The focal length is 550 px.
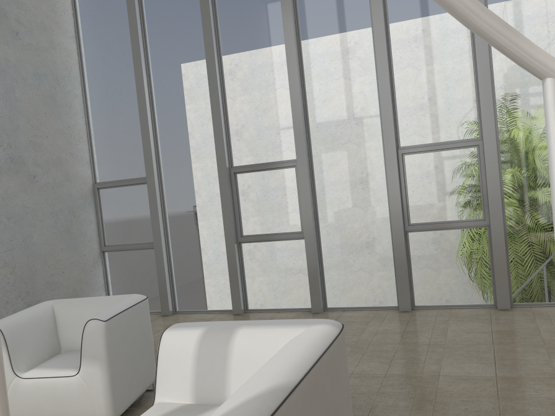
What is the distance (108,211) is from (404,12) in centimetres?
405

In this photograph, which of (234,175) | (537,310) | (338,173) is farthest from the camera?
(234,175)

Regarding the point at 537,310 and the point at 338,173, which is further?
the point at 338,173

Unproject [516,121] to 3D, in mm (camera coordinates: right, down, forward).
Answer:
(2219, -805, 5072)

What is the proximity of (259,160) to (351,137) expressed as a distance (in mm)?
1036

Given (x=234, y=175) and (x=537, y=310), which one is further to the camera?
(x=234, y=175)

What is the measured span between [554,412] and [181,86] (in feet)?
15.9

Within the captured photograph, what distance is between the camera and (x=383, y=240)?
557cm

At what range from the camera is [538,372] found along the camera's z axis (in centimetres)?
354

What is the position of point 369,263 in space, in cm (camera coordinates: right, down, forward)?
(95, 57, 564)

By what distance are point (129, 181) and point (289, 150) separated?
201 cm

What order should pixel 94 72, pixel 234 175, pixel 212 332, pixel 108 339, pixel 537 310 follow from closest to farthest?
pixel 212 332 → pixel 108 339 → pixel 537 310 → pixel 234 175 → pixel 94 72

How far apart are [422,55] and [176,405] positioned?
4078 millimetres

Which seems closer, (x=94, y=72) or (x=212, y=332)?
(x=212, y=332)

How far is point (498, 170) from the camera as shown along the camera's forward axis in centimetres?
505

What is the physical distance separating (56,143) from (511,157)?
4.77m

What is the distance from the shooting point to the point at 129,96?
21.2 ft

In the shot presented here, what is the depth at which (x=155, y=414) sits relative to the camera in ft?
8.30

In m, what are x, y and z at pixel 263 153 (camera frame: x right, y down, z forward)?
(-0.15, -0.59, 5.95)

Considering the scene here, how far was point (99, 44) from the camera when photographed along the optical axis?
6.56 meters

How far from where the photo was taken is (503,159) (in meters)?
5.13

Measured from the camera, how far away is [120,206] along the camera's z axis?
6.62 m

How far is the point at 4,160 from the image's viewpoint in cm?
547
